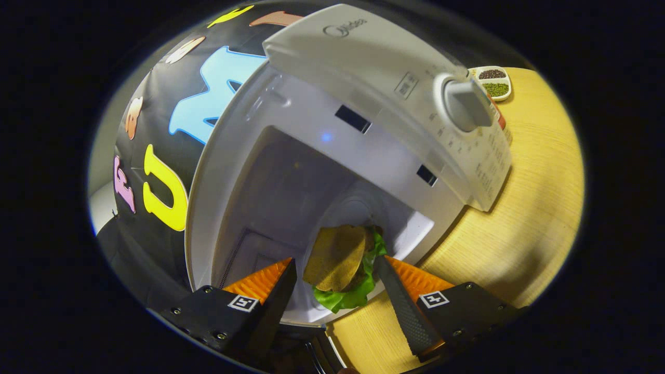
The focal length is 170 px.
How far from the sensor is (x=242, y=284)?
0.278ft

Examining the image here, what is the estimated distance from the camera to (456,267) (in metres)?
0.125

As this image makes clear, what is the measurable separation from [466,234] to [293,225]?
0.314 metres

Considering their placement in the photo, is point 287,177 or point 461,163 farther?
point 287,177

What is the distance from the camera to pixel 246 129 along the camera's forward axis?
0.086 m

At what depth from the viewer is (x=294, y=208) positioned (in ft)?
1.087

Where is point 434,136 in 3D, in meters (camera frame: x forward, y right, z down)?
(0.077, 0.053, -0.036)

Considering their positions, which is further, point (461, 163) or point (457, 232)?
point (457, 232)

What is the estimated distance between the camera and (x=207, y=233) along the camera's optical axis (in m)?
0.112

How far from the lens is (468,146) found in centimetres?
7.5

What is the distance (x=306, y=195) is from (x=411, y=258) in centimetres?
23.0

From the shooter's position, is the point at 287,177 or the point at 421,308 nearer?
the point at 421,308

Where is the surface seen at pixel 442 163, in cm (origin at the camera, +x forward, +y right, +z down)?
(9.6, 7.0, -2.3)

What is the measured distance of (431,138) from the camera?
8.0cm

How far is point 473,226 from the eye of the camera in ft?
0.436

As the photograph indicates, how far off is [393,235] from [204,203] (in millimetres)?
184

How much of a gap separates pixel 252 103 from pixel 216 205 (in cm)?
8.7
